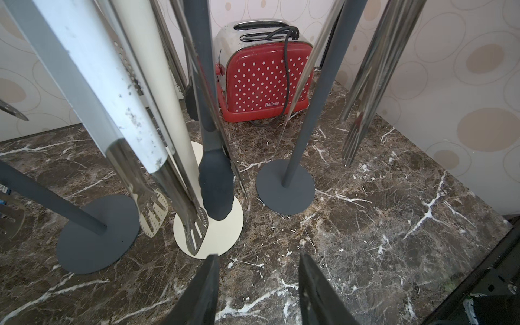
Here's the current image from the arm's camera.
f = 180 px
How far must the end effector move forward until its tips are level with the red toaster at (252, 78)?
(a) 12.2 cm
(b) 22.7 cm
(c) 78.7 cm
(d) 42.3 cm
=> d
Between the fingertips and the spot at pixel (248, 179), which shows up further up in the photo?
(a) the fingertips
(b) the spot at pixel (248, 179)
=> b
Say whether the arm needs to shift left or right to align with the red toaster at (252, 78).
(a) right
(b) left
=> b
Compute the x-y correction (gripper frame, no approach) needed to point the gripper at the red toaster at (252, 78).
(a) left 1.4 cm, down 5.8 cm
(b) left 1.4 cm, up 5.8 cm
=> b
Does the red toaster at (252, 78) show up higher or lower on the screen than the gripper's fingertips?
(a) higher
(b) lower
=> a
